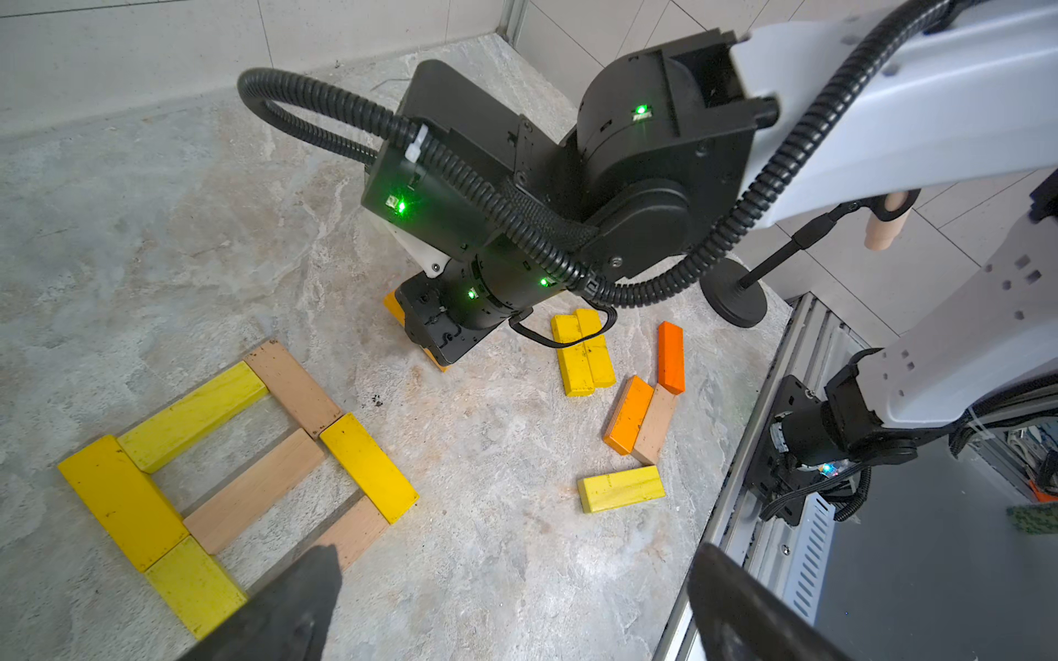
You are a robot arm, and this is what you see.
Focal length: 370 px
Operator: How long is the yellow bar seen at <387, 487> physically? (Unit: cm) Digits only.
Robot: 8.8
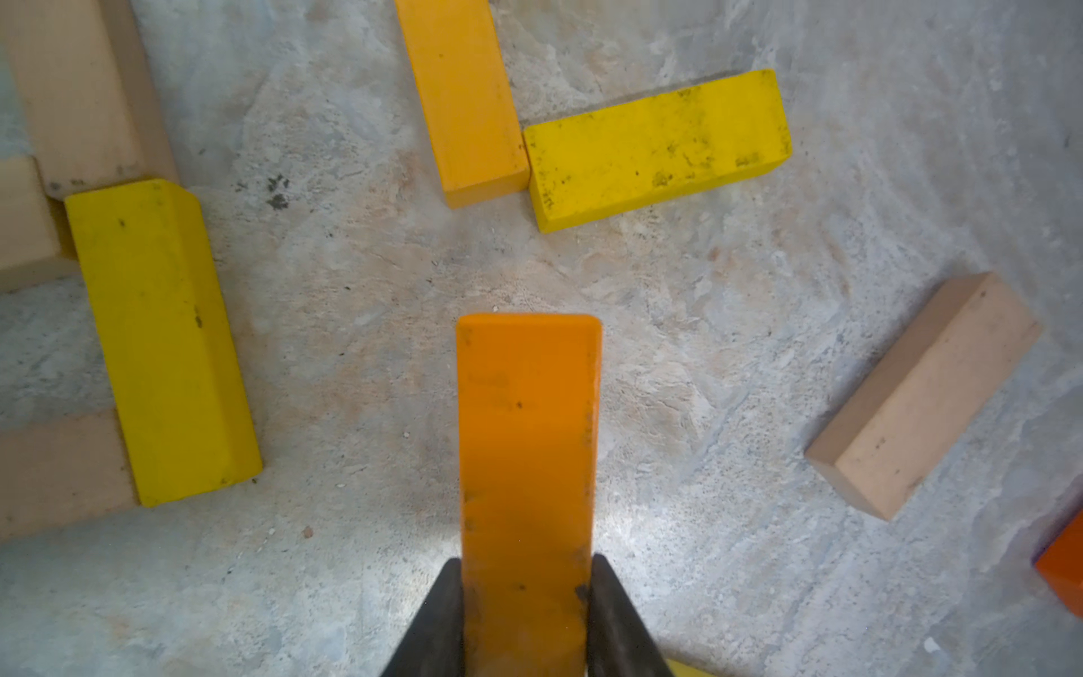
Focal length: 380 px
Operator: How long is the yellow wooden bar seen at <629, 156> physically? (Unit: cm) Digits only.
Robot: 8.8
